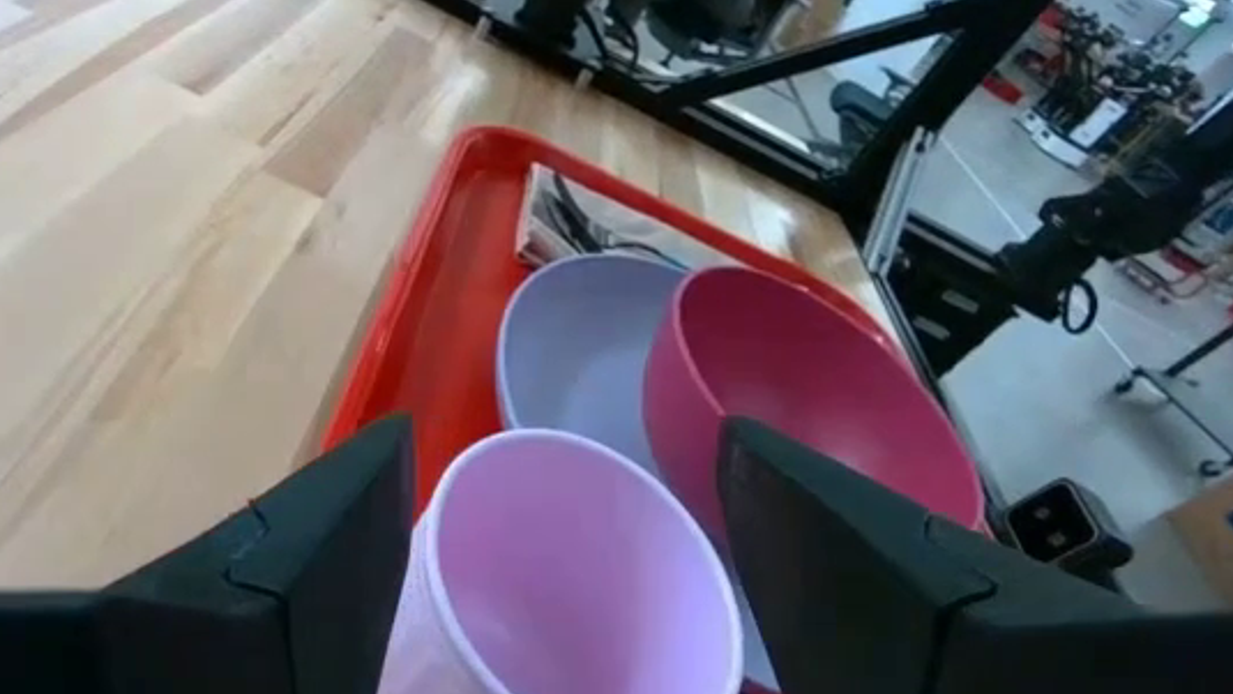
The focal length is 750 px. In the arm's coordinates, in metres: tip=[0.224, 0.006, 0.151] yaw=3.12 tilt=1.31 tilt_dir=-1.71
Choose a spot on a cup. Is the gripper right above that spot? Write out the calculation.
Cup: at (572, 572)
Spot straight below the gripper: below the picture
Offset right in the picture: about 0.057 m
Offset up in the picture: about 0.065 m
Picture right, in the arm's axes = (cos(yaw), sin(yaw)) = (cos(3.12), sin(3.12)) = (-1.000, 0.022)
Picture up, in the arm's axes = (-sin(yaw), cos(yaw)) = (-0.022, -1.000)
Move = offset right * picture right + offset up * picture up = 0.057 * (-1.000, 0.022) + 0.065 * (-0.022, -1.000) = (-0.058, -0.064) m
Target = tip + move = (0.224, 0.006) + (-0.058, -0.064) = (0.166, -0.058) m
Length of the move = sqrt((-0.058)^2 + (-0.064)^2) = 0.086 m
Lined up (within 0.02 m)? 0.086 >= 0.02, so no
